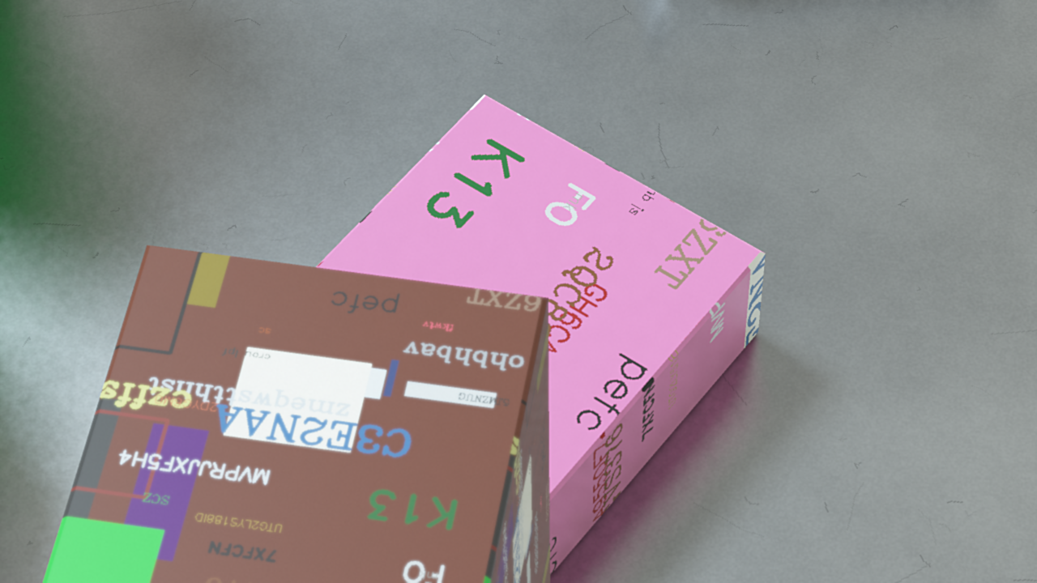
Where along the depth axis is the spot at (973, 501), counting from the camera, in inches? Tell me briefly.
Roughly 24.9in from the viewpoint.
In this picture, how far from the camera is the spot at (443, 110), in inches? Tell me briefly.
About 27.5in from the camera.
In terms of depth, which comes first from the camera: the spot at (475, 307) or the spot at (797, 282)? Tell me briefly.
Looks like the spot at (475, 307).
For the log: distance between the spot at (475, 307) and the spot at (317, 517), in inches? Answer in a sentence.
My estimate is 1.8in.
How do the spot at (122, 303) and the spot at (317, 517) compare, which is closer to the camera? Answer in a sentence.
The nearer one is the spot at (317, 517).
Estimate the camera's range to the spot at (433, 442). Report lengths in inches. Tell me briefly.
Depth: 17.6in.
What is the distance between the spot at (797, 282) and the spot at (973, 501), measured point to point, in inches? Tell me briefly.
Just about 2.6in.
